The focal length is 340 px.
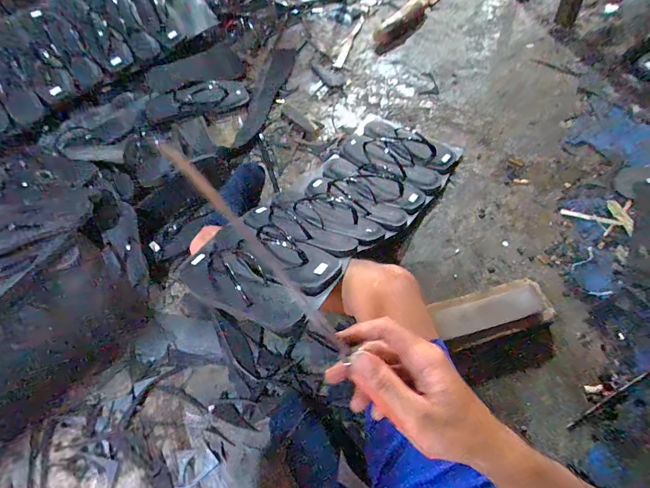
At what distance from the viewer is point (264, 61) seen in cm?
105.8

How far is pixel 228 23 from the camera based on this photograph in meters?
1.120

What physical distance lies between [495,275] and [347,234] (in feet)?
1.051

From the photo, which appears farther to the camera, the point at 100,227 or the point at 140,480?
the point at 100,227

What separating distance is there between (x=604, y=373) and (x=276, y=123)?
897 millimetres

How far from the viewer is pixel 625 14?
139.3cm

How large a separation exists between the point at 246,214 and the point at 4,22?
87.0 cm

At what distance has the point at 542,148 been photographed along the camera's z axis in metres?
0.850

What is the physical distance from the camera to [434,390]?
263 millimetres

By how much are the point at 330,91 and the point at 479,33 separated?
554 mm

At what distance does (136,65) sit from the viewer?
3.055 feet

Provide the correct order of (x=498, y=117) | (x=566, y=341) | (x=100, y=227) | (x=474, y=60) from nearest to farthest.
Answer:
(x=566, y=341)
(x=100, y=227)
(x=498, y=117)
(x=474, y=60)

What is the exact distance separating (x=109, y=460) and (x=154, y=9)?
1.085 metres

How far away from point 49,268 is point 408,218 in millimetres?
714

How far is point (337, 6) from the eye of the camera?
1.166 m

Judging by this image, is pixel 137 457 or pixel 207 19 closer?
pixel 137 457

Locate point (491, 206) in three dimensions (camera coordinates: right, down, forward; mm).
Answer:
(382, -87, 791)

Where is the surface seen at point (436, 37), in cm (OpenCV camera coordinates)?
(35.9, -66.4, 110.4)

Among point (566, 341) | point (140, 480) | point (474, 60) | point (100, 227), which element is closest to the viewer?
point (140, 480)

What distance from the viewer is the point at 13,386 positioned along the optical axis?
61.5 centimetres

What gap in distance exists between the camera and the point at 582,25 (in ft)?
3.602

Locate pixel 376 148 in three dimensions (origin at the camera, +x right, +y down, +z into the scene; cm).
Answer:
(12.9, -23.8, 85.8)

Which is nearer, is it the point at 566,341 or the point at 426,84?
the point at 566,341
